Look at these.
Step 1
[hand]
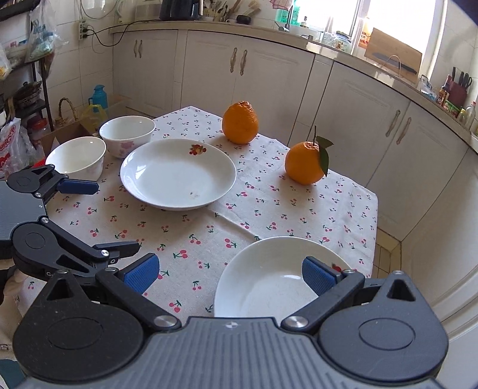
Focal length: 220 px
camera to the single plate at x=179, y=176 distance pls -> 369 mm
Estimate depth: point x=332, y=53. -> 692 mm
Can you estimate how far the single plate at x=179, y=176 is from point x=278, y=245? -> 205 mm
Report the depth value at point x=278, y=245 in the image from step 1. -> 261 mm
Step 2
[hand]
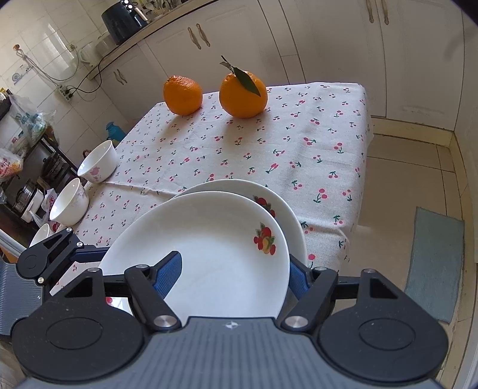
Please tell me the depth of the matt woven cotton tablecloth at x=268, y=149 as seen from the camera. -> 290 mm
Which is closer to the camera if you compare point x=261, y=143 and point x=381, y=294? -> point x=381, y=294
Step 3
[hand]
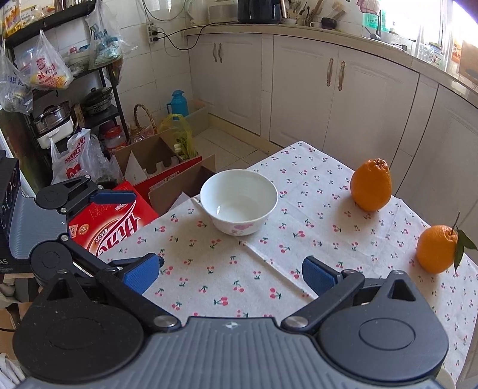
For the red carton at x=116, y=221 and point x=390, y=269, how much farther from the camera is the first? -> 266 mm
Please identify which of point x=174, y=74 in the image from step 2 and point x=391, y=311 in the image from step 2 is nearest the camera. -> point x=391, y=311 in the image from step 2
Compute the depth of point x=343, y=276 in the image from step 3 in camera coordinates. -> 91 mm
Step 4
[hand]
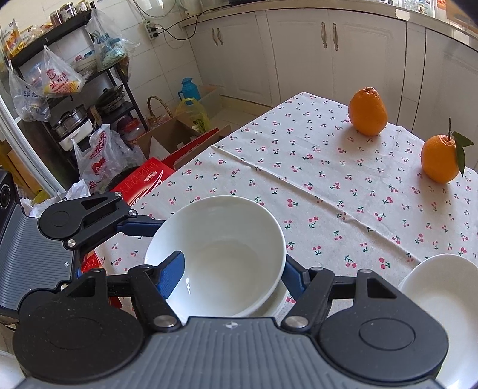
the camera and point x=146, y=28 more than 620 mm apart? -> yes
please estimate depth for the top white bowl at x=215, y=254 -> 175 mm
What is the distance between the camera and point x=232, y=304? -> 149 mm
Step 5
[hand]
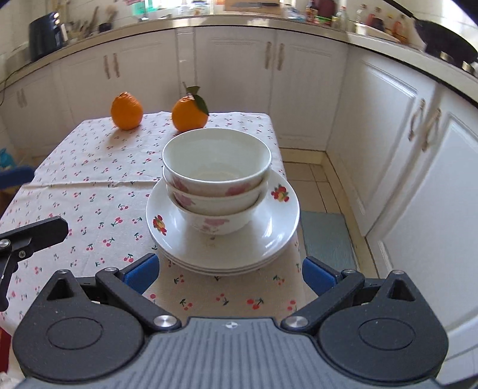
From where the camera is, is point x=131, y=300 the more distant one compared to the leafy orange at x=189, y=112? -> no
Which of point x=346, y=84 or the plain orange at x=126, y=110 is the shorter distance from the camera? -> the plain orange at x=126, y=110
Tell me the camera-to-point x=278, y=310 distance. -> 212 mm
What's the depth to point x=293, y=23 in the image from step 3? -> 1004 mm
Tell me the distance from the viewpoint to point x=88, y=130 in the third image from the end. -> 890 mm
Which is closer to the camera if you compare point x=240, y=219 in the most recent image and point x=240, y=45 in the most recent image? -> point x=240, y=219 in the most recent image
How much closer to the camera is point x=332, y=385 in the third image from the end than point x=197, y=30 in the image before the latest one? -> 1267 mm
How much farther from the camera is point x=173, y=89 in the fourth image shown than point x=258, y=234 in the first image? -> 1313 mm
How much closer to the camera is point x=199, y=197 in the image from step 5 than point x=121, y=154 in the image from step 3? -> 750 mm
